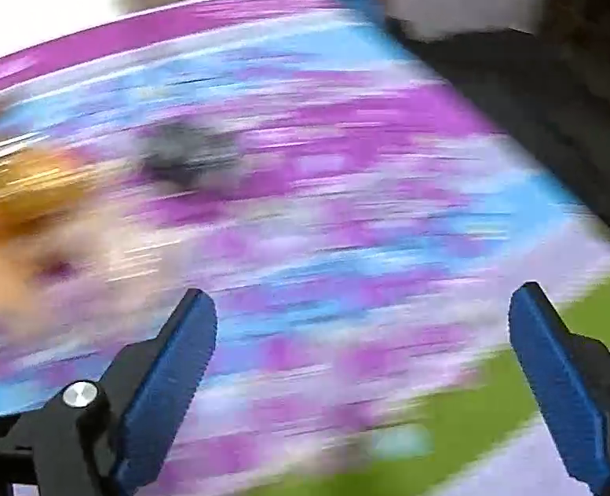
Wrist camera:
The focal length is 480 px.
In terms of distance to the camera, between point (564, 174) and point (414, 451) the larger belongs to point (564, 174).
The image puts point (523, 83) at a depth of 1.043m.
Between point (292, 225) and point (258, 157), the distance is 0.062m.
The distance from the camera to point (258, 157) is 0.311m.
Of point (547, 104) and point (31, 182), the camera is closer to point (31, 182).
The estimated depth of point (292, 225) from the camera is 0.277m.
